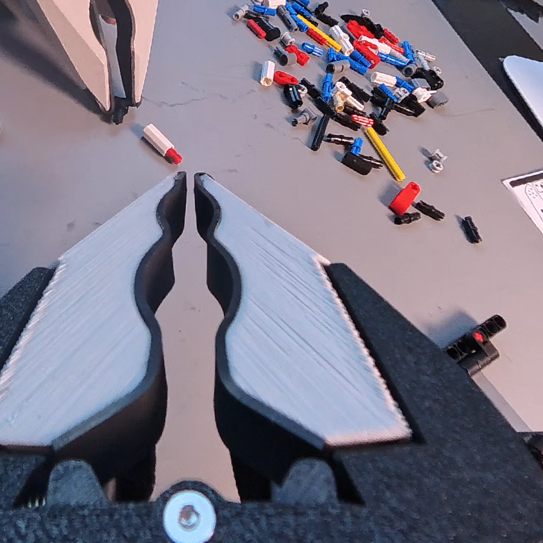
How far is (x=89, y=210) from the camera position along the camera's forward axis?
183 millimetres

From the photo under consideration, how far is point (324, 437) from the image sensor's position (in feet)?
0.227

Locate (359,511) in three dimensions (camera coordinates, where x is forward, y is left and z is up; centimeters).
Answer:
(5.8, -0.9, -2.7)

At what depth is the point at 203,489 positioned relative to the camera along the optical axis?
0.509 ft

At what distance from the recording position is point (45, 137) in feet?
0.616

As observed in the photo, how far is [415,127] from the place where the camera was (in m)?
0.321

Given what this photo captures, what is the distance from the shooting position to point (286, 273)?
97mm

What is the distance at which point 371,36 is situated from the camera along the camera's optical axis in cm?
34.5

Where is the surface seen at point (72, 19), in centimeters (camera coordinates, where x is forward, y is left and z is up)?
(17.2, 8.5, 10.8)

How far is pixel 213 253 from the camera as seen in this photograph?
0.336 ft

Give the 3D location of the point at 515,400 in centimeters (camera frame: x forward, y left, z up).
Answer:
(24.6, -11.0, -5.7)

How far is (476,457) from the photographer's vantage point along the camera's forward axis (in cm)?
7.1
